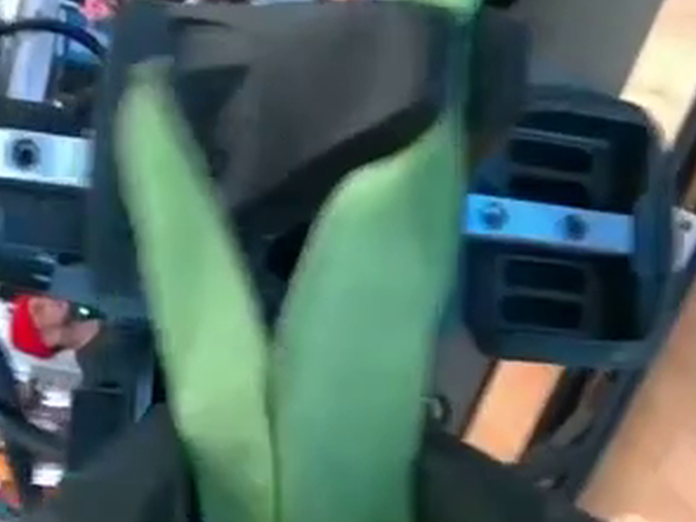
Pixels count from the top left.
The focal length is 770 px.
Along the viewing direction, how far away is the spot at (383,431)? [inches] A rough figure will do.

4 in

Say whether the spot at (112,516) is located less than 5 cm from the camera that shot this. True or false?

False

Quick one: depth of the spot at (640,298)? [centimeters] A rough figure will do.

18 cm

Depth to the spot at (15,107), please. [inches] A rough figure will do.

6 in

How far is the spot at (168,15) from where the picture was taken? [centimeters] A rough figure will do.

13 cm

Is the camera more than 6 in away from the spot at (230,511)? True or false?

False

